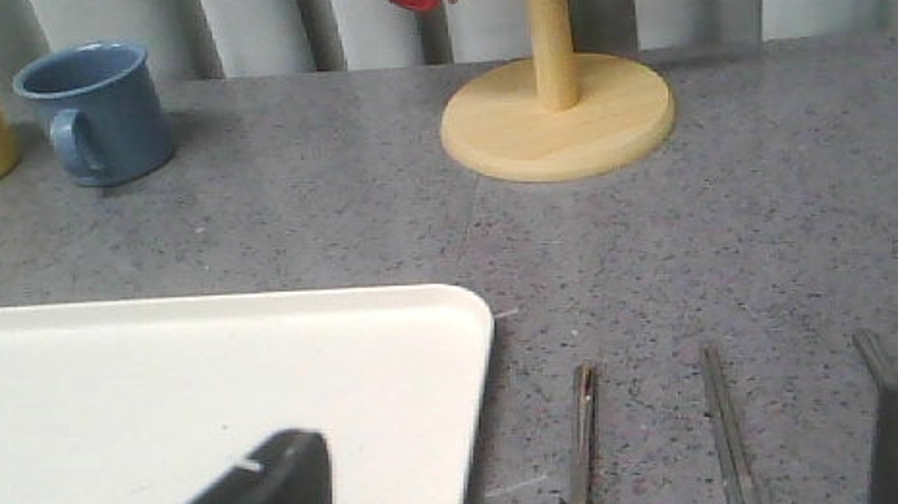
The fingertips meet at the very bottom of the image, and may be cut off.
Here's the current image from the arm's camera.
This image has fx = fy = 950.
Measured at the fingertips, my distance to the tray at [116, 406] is 37.6 centimeters.
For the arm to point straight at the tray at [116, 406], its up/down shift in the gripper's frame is 15.1 centimeters down.
